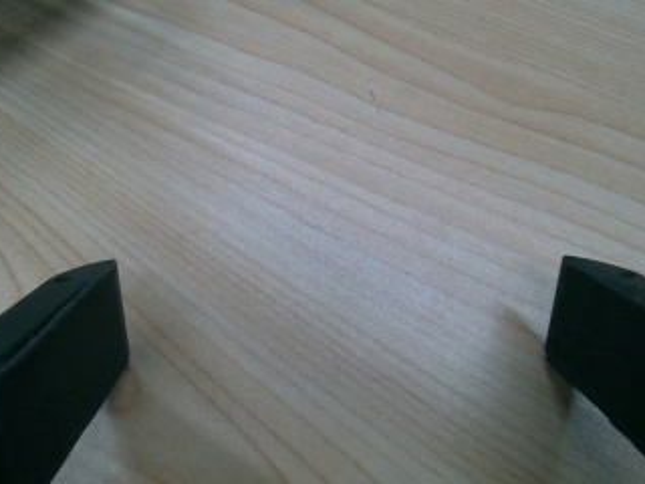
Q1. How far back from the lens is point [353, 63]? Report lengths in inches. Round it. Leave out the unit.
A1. 5

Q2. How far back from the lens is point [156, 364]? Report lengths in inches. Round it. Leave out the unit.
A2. 4

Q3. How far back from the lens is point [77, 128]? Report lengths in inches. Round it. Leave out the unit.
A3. 5

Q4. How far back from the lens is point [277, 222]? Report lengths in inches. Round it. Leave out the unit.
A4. 4

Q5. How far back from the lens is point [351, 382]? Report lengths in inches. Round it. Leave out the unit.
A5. 4

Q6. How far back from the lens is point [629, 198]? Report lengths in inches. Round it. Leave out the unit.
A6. 5

